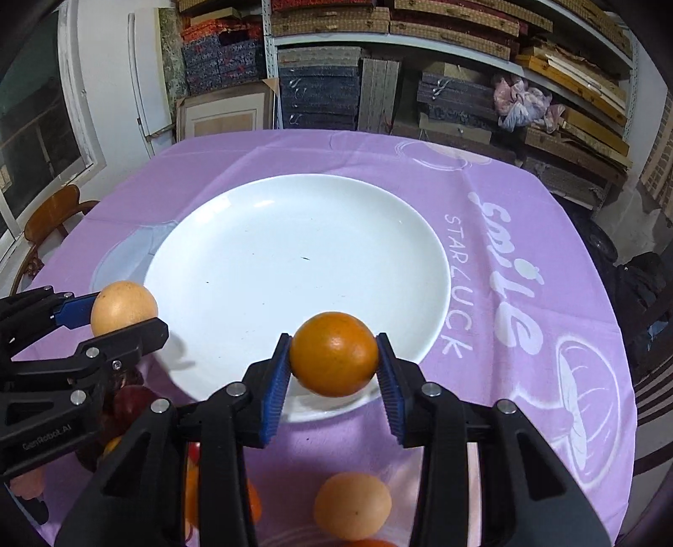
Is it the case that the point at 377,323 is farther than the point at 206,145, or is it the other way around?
the point at 206,145

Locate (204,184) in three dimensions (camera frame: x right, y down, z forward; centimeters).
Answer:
(-21.0, -15.3, 36.7)

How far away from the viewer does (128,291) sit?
105mm

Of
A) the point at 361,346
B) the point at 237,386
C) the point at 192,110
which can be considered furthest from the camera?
the point at 192,110

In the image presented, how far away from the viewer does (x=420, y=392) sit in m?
0.076

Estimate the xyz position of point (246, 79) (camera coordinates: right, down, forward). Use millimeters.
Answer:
(-459, -1062, 1027)

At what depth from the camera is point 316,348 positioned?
10.1 cm

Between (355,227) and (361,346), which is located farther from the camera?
(355,227)

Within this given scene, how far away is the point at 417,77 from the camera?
0.891 meters

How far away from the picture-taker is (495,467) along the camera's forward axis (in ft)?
0.154

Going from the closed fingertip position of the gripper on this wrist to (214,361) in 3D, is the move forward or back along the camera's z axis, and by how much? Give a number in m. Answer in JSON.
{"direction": "forward", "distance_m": 0.037}

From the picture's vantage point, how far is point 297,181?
0.284 m

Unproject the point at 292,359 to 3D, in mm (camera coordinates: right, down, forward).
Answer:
(-17, 36, 108)

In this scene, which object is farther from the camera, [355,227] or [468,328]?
[355,227]

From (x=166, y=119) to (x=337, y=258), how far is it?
1581mm

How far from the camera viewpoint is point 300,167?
1.255 feet

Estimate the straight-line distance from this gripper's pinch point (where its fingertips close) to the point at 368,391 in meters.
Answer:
0.032

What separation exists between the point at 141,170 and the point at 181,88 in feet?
3.762

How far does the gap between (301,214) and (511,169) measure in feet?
1.585

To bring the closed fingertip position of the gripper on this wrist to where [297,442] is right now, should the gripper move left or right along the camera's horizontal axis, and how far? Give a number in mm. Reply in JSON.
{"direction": "left", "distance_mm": 24}

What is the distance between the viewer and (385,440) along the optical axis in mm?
141

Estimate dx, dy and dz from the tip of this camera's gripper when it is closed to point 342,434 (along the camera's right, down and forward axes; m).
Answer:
(0.006, 0.065, 0.016)

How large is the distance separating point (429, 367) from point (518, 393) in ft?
0.271

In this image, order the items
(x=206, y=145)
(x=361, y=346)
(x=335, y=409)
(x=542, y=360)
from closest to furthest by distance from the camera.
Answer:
1. (x=361, y=346)
2. (x=335, y=409)
3. (x=542, y=360)
4. (x=206, y=145)

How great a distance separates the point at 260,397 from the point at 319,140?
50.2 centimetres

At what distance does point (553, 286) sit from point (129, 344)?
377mm

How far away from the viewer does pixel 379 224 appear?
25.4 cm
